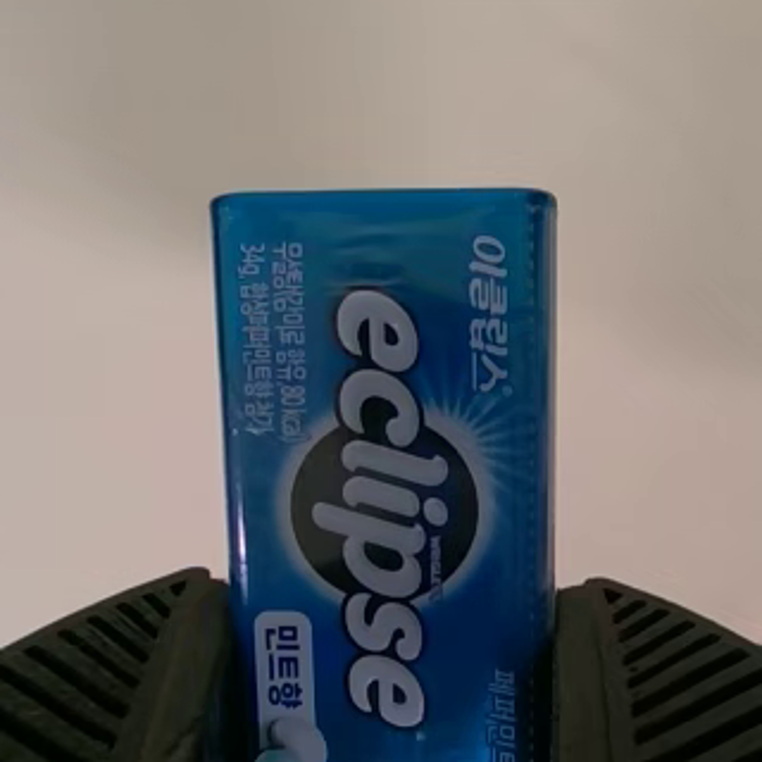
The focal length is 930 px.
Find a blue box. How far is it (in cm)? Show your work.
Location: (386, 315)
Edges: (229, 516), (551, 516)
Size in the image = 551 - 229 = 322 px
Real size ~ 3.8 cm
Depth = focal length * real size / size in the image = 930 * 3.8 / 322 = 11.0 cm
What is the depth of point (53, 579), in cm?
22.6
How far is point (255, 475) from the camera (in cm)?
10.7
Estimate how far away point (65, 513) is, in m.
0.221
